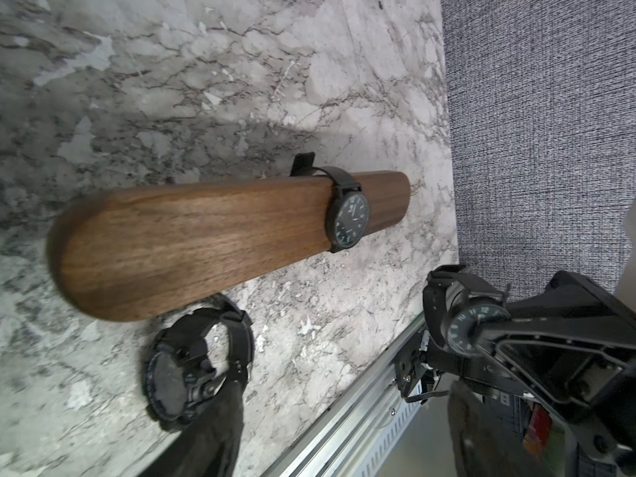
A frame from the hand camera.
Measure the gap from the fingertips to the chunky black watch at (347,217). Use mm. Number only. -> 108
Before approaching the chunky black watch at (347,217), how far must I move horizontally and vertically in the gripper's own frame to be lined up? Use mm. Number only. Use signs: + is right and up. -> [5, 21]
